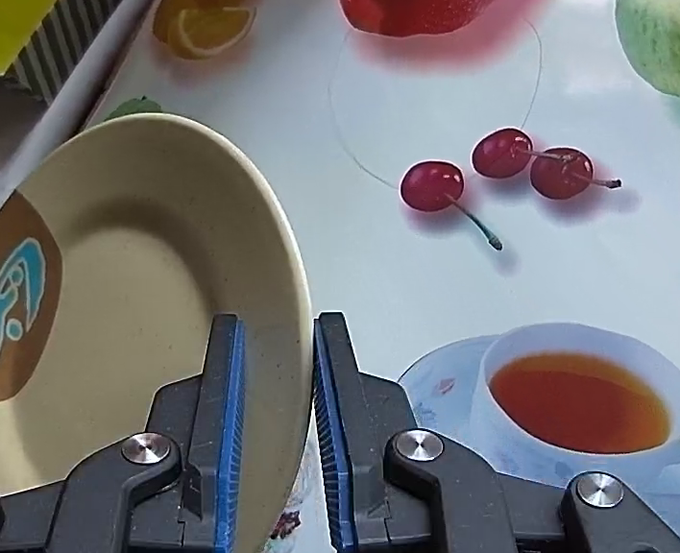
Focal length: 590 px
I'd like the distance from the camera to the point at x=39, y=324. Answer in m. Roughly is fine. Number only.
0.16

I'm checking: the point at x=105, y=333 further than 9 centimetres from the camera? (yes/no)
Yes.

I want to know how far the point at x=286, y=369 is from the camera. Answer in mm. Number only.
118

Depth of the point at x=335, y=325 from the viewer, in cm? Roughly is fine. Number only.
12

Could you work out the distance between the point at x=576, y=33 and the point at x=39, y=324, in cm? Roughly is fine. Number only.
20

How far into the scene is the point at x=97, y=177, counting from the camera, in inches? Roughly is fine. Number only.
6

